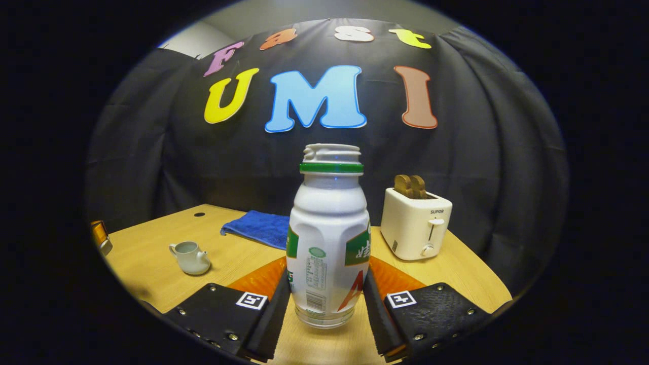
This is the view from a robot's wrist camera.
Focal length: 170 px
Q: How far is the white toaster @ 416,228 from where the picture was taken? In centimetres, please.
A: 29.8
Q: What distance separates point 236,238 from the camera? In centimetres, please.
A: 42.4
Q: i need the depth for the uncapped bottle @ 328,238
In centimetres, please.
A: 7.9
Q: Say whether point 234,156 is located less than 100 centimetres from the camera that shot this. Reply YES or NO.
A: YES
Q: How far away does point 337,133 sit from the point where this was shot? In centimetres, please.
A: 51.0
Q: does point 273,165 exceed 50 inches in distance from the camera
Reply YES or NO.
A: NO
